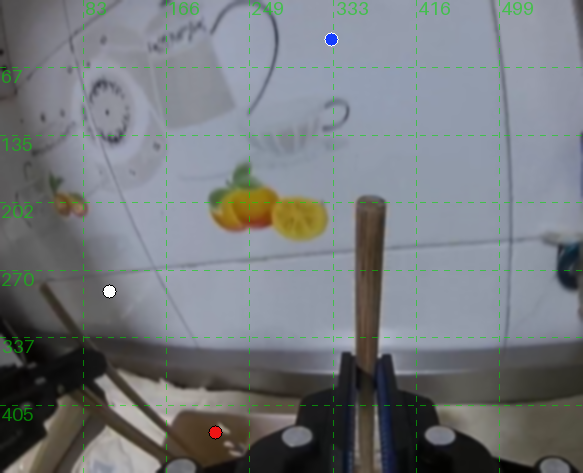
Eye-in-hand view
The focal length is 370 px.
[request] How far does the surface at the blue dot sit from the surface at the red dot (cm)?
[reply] 31.5 centimetres
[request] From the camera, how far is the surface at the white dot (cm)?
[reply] 42.9 centimetres
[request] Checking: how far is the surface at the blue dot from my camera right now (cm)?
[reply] 21.1 centimetres
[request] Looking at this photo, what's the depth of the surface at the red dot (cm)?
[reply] 29.1 centimetres
